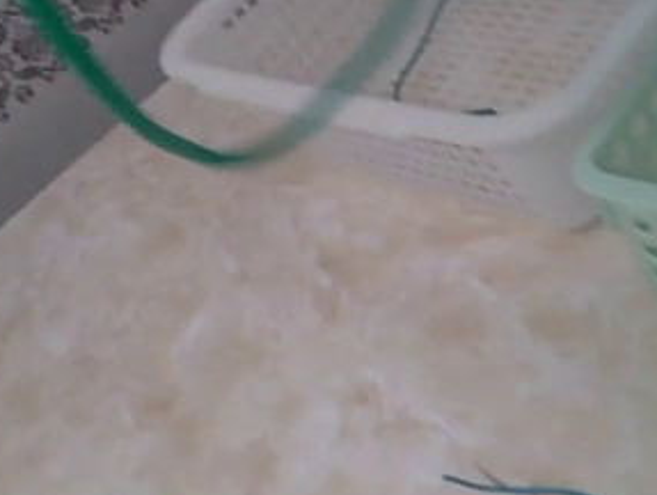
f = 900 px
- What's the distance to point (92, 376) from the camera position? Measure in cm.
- 49.7 cm
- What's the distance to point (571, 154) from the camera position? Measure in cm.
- 33.7 cm
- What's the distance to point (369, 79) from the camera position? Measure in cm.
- 54.9 cm
